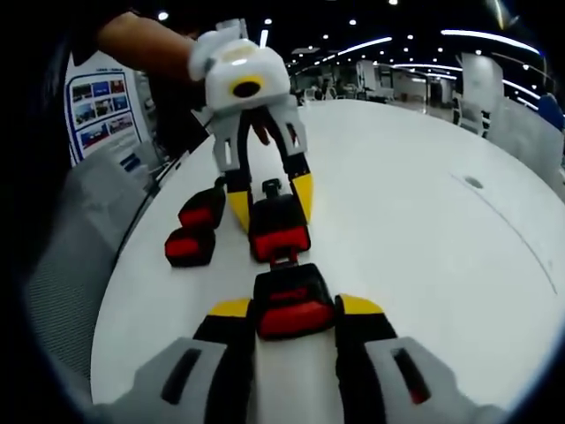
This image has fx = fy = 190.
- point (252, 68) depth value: 0.098 m
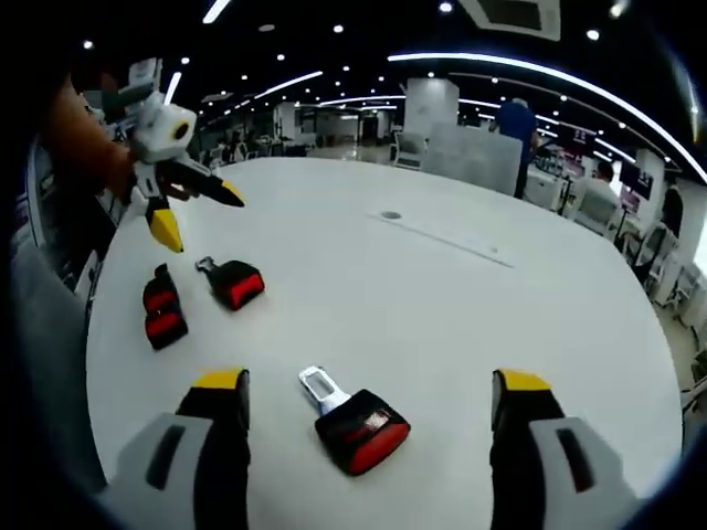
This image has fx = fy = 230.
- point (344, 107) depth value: 5.461 m
